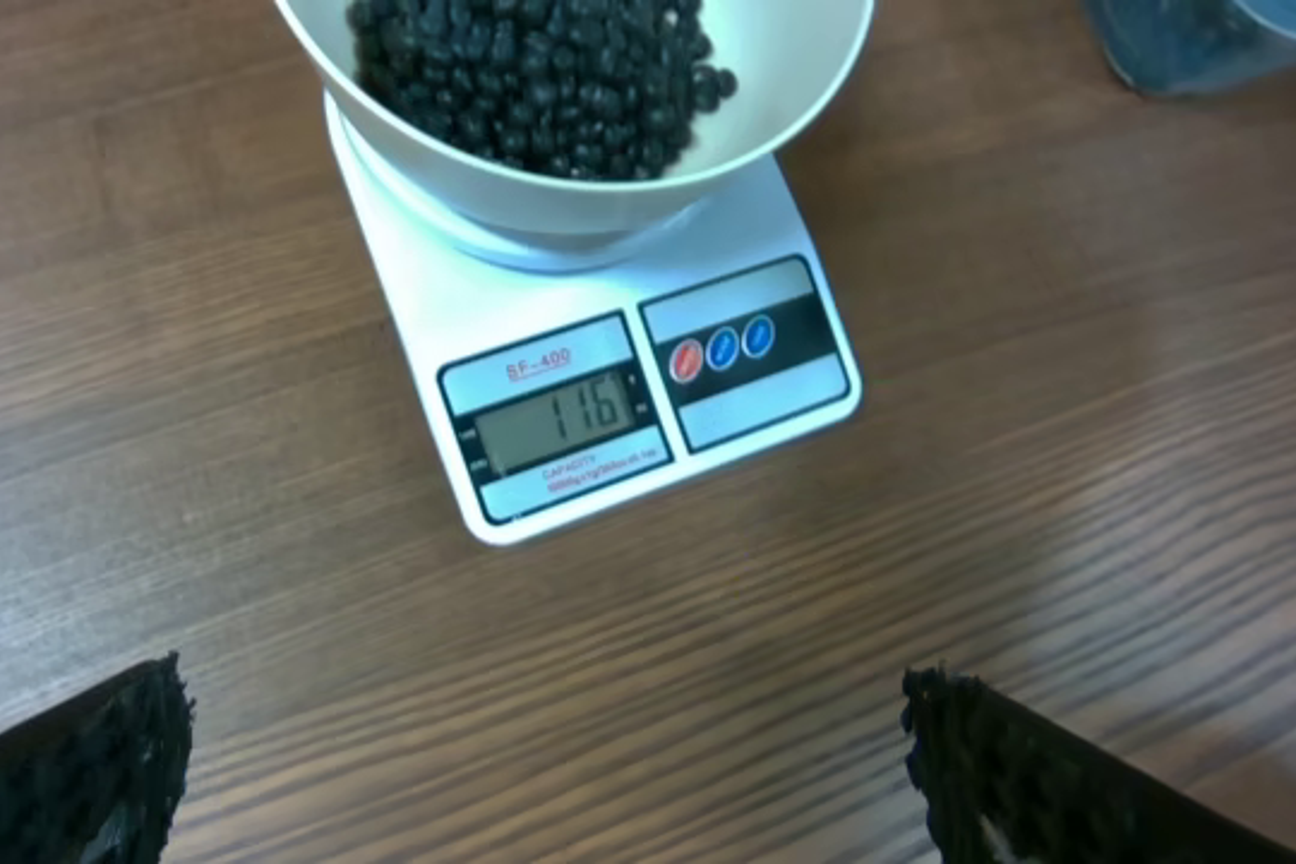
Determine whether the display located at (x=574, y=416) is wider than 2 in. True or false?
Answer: False
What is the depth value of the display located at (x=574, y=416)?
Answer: Approx. 10.3 in
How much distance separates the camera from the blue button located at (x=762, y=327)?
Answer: Approx. 10.9 in
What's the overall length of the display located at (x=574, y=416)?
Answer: Approx. 2.0 in
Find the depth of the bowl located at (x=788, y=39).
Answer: Approx. 9.6 in
